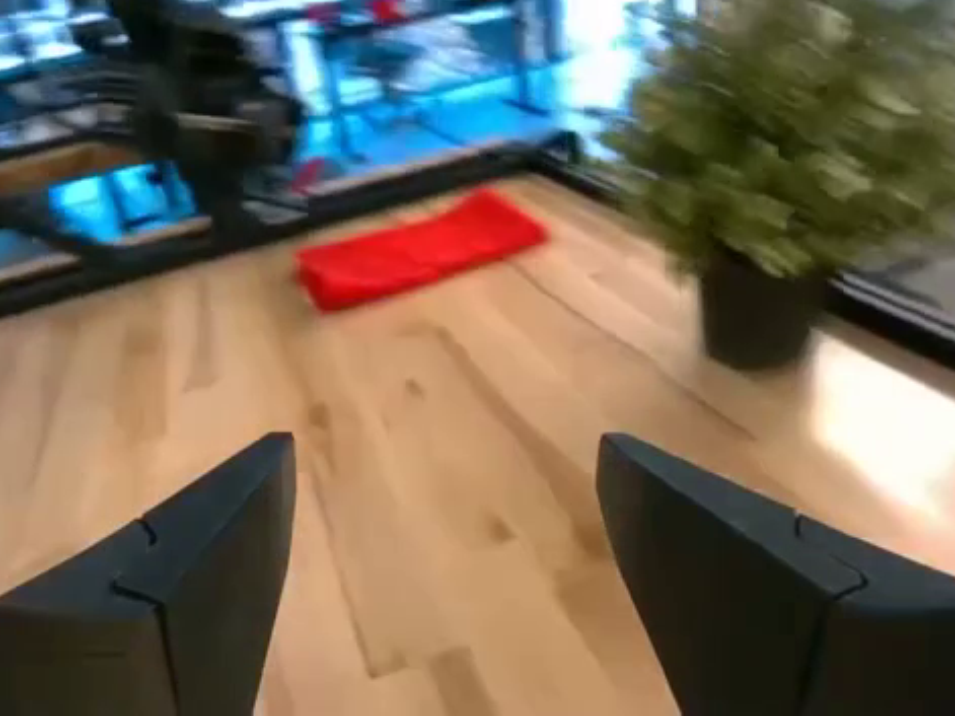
Operator question: is the potted plant on the right of the gripper? Format: JSON
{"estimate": true}

In gripper-forward terms, how far away is the potted plant from the tips? Answer in m. No need to be exact. Format: JSON
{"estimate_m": 0.21}

how far is the potted plant off the gripper line vertically in the hand cam
Answer in m. No need to be exact. Format: JSON Positive means up.
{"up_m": 0.04}

